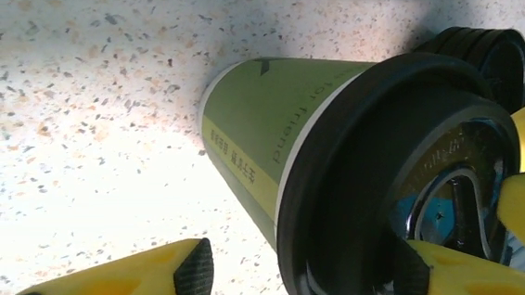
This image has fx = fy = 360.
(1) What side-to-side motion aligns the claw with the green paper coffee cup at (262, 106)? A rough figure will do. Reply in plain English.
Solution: Probably 13 millimetres left.
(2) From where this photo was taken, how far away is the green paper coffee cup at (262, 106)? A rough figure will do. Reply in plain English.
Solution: Depth: 120 millimetres.
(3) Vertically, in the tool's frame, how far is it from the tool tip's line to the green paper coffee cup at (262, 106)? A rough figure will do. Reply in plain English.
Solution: Target offset 24 millimetres up.
